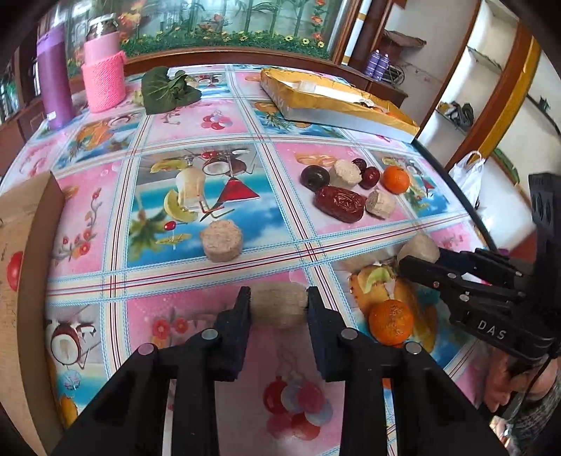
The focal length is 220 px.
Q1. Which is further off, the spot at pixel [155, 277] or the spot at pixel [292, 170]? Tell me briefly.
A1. The spot at pixel [292, 170] is further.

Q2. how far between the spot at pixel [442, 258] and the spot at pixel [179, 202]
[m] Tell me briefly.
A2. approx 0.232 meters

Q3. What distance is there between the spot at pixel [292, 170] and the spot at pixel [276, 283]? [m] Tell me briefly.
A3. About 0.135 meters apart.

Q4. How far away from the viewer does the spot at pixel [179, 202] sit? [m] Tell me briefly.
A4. The spot at pixel [179, 202] sits about 0.160 meters away.

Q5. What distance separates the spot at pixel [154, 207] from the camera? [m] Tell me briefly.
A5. Estimated at 0.153 meters.

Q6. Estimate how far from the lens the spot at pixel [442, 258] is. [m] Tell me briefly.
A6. Somewhere near 0.152 meters.

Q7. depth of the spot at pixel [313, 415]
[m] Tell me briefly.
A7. 0.094 meters or so.

